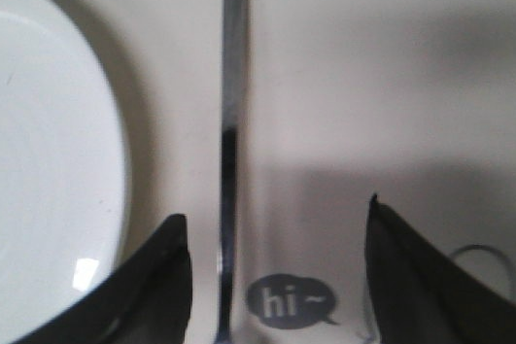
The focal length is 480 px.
**The white plate seen at [44, 150] gets reached by a sideways scan starting at the image centre if the scan goes which way, left or right?**
Left

**Suppose the image is mirrored so that its top and bottom trade places. Is the white plate seen at [44, 150] then on the right or left side?**
Left

